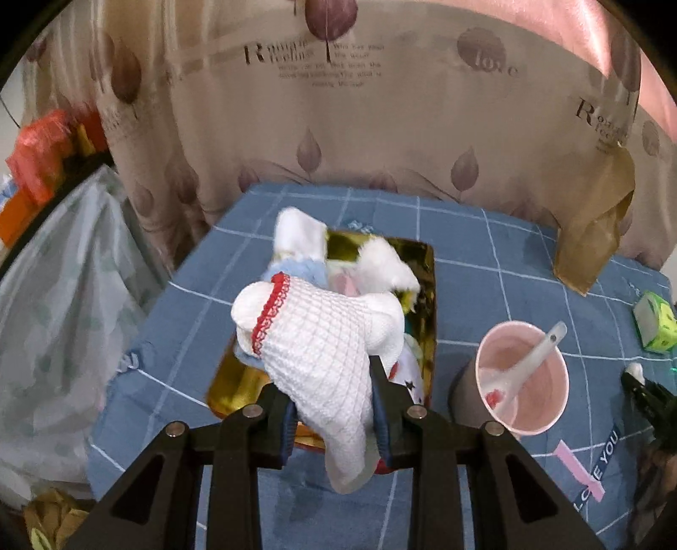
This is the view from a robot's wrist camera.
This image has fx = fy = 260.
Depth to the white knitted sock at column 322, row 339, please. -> The camera is 0.086 m from the white knitted sock at column 322, row 339.
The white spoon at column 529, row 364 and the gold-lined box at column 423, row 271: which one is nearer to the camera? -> Looks like the white spoon.
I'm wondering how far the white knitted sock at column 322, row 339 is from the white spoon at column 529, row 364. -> Looks like 0.202 m.
